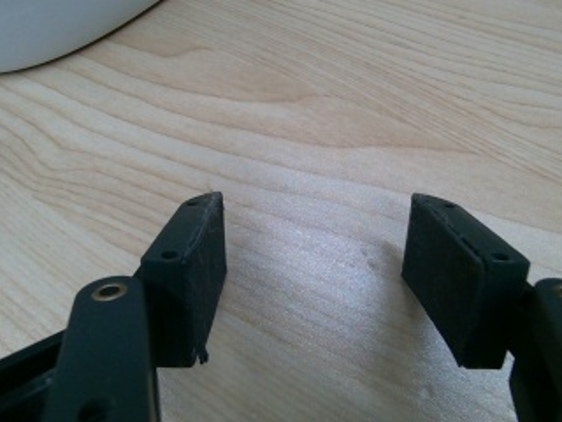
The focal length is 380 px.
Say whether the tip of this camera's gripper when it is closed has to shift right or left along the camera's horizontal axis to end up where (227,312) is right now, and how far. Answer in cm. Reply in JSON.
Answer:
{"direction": "left", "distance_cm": 2.4}

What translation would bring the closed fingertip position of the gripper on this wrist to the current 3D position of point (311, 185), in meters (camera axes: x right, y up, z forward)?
(0.000, 0.015, 0.009)

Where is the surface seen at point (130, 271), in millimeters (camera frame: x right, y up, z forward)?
(-42, -17, 108)

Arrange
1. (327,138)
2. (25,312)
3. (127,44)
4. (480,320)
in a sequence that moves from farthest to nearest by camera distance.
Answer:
(127,44)
(327,138)
(25,312)
(480,320)

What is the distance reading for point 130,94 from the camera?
141 mm

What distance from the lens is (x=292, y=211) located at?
11.7 cm

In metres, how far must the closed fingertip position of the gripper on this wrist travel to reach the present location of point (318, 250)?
0.005

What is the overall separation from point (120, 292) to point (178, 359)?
0.02 metres

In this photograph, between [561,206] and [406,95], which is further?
[406,95]

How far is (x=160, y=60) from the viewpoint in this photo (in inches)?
5.92

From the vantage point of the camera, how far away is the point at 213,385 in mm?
93

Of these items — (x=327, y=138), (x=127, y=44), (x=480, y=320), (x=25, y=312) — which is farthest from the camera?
(x=127, y=44)

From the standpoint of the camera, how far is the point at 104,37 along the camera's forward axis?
15.7cm

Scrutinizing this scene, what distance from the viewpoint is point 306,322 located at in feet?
0.33

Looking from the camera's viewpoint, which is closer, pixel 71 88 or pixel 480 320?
pixel 480 320

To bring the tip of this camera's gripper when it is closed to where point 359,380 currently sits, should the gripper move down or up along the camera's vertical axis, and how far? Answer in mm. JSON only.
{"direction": "down", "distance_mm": 35}

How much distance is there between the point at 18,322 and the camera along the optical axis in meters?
0.10

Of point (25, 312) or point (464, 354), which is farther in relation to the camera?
point (25, 312)

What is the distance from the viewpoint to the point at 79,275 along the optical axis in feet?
0.35

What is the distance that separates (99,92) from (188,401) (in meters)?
0.11

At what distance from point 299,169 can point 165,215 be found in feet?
0.14

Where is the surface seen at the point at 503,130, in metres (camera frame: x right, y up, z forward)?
(0.078, 0.028, 0.132)

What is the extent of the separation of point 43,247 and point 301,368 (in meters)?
0.08

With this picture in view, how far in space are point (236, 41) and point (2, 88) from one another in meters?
0.09

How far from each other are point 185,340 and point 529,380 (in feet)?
0.20

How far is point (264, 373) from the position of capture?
9.5 centimetres

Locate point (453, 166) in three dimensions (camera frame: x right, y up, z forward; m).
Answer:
(0.057, 0.015, 0.125)
